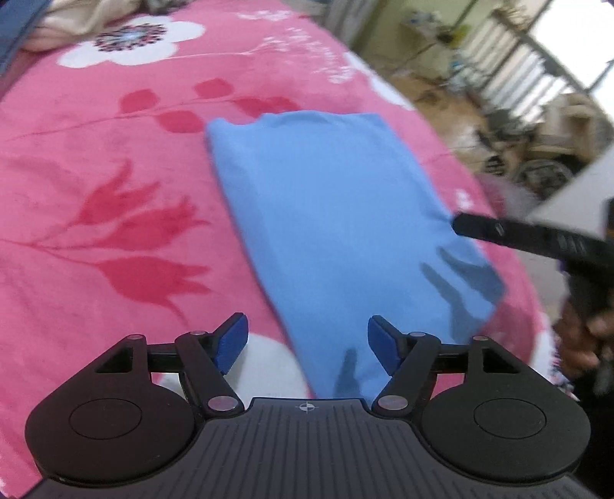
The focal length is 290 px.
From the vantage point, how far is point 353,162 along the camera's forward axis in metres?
0.25

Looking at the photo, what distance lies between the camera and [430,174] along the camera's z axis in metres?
0.32

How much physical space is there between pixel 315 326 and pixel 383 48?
201.8 cm

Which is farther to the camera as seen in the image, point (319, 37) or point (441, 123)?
point (441, 123)

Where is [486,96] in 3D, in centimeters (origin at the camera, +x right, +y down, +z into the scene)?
(167.2, -145.4, 201.2)

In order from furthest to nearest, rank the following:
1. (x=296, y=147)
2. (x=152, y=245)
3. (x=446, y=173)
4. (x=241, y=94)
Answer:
(x=446, y=173), (x=241, y=94), (x=296, y=147), (x=152, y=245)

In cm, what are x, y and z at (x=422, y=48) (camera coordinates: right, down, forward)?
(80.4, -143.5, 152.0)

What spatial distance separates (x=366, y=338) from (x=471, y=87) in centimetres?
287.8

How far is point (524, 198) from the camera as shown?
110.4cm

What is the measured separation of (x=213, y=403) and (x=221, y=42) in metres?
0.45

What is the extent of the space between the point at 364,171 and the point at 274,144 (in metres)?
0.09

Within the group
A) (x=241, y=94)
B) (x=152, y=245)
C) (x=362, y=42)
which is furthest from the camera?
(x=362, y=42)

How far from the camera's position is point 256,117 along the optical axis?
0.26 metres

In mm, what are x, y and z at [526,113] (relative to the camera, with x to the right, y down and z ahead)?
(1942, -1235, 1767)

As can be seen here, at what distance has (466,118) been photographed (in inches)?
71.79

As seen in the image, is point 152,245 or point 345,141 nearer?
point 152,245

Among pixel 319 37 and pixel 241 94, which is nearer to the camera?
pixel 241 94

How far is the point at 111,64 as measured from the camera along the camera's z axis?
0.24 meters

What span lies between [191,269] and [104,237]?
70 millimetres

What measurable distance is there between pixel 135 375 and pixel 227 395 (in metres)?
0.03

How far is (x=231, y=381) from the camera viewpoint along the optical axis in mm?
153

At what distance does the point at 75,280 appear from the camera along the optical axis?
0.461ft

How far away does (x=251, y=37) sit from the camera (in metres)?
0.36
